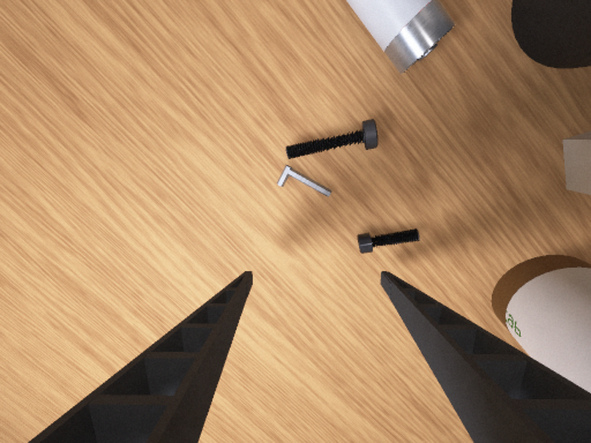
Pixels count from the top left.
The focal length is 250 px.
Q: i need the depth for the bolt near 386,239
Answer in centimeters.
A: 14.9 centimeters or so.
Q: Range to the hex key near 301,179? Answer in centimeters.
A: Roughly 15.1 centimeters.
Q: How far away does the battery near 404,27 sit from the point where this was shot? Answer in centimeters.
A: Estimated at 10.3 centimeters.
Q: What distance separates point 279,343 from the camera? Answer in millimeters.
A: It's about 202 millimeters away.
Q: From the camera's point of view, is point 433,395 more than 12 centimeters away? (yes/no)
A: Yes
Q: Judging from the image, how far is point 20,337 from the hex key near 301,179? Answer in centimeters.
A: They're about 34.6 centimeters apart.
